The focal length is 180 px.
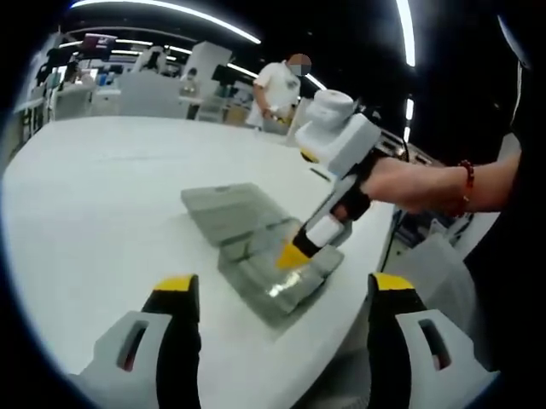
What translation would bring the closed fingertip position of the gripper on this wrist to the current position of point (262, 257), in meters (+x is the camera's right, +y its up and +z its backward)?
(-0.024, -0.036, -0.132)

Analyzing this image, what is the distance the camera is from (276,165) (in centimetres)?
72.8

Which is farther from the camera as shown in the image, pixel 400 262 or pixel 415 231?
pixel 415 231

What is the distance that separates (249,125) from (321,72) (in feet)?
12.420

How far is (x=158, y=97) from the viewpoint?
33.44 inches

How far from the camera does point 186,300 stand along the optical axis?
0.070 metres

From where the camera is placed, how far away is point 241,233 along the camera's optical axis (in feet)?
0.847

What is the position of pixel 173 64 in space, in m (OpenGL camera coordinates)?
(-2.711, 3.414, -3.019)

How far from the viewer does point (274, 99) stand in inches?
54.03

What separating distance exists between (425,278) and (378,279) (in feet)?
0.775

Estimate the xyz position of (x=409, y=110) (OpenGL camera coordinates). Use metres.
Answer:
(3.023, 2.088, -3.090)

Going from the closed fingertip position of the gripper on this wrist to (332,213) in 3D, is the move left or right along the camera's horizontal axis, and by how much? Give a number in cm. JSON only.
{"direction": "right", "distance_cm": 4.9}

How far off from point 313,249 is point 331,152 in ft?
0.301

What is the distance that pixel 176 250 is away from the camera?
8.58 inches

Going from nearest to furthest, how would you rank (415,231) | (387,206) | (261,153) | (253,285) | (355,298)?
(253,285)
(355,298)
(261,153)
(387,206)
(415,231)

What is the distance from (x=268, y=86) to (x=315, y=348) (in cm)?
164.1

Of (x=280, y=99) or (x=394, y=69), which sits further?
(x=394, y=69)

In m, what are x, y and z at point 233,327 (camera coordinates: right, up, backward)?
(-0.053, -0.143, -0.159)

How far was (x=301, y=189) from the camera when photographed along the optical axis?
599 millimetres

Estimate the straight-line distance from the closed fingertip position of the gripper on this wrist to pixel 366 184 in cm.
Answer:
10.7

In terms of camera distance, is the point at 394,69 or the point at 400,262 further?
the point at 394,69

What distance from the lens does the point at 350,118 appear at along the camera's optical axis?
0.489 ft

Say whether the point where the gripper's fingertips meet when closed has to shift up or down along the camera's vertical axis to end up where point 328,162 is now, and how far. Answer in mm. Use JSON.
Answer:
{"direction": "up", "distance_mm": 83}

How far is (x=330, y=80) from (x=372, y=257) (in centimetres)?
512.9

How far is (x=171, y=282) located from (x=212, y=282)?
0.447 feet

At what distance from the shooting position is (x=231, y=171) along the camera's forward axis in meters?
0.513

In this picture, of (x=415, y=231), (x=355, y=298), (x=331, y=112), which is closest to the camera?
(x=331, y=112)
